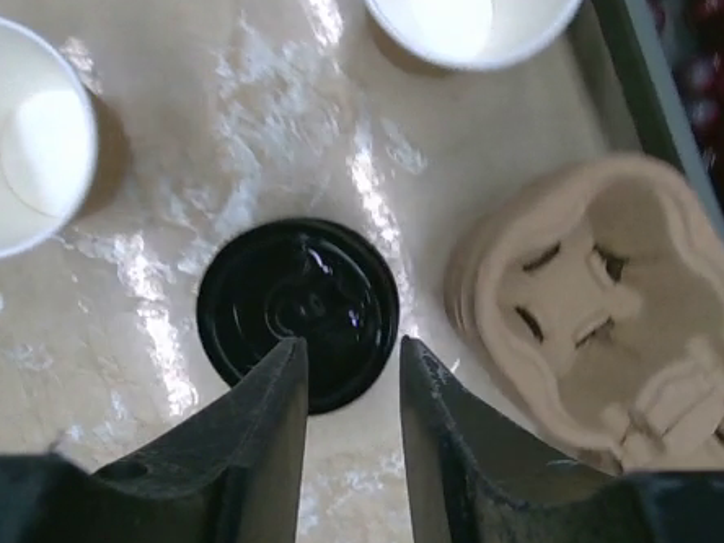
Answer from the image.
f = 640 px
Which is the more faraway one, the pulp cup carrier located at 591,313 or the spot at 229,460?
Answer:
the pulp cup carrier located at 591,313
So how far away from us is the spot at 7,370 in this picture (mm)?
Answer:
326 millimetres
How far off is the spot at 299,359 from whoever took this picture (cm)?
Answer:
13.1 centimetres
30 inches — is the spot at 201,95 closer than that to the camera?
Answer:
yes
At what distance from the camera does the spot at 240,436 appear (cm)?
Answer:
8.8 centimetres
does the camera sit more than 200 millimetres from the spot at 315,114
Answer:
yes
